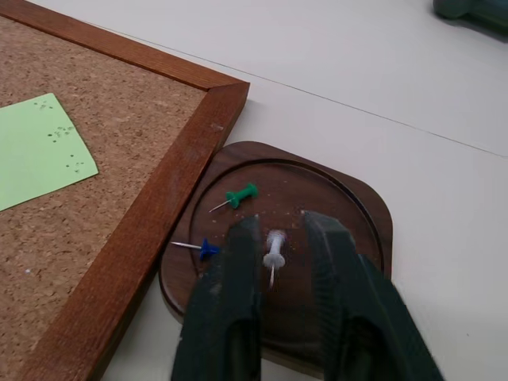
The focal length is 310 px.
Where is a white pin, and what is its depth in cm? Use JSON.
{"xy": [274, 261], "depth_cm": 11.5}
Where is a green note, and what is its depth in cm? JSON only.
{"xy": [44, 155], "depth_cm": 12.7}
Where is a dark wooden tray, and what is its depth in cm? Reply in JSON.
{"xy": [294, 184], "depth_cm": 14.9}
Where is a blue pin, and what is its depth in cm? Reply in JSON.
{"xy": [205, 248], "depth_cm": 11.9}
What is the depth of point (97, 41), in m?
0.173
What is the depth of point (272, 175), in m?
0.149
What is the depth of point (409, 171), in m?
0.184
